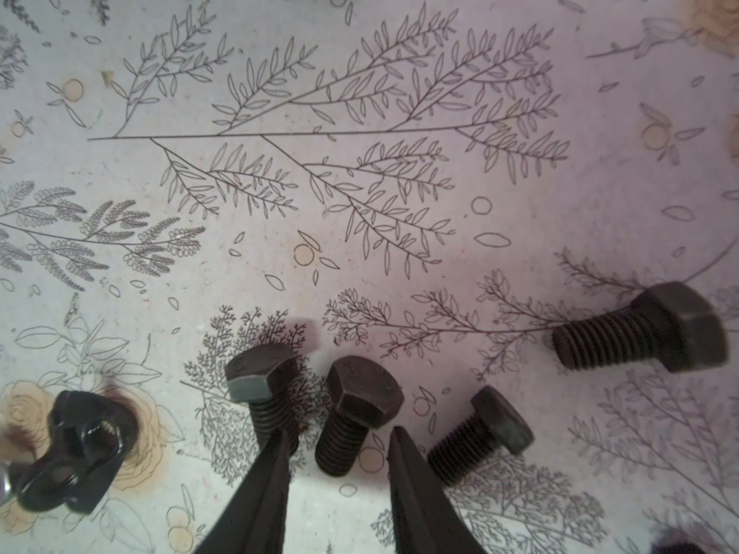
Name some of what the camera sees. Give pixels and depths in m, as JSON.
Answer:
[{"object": "black wing nut", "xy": [78, 446], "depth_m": 0.107}]

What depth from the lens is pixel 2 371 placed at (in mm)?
114

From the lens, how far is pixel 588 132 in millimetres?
106

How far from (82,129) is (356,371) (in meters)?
0.133

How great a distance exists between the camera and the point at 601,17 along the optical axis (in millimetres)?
104

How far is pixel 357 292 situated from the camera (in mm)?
110

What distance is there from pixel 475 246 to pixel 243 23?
0.359 feet

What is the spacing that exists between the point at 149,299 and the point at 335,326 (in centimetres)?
7.2

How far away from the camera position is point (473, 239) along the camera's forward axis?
0.355 feet

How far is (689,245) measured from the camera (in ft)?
0.353

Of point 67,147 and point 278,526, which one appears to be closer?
point 278,526

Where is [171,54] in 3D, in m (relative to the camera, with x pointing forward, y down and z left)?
(0.106, -0.076, 0.073)

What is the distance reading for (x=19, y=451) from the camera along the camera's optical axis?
114mm

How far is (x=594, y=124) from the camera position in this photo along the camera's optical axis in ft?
0.346

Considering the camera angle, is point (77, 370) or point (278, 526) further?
point (77, 370)

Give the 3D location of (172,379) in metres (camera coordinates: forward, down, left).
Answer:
(0.113, 0.037, 0.076)

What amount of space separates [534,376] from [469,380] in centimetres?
2.1
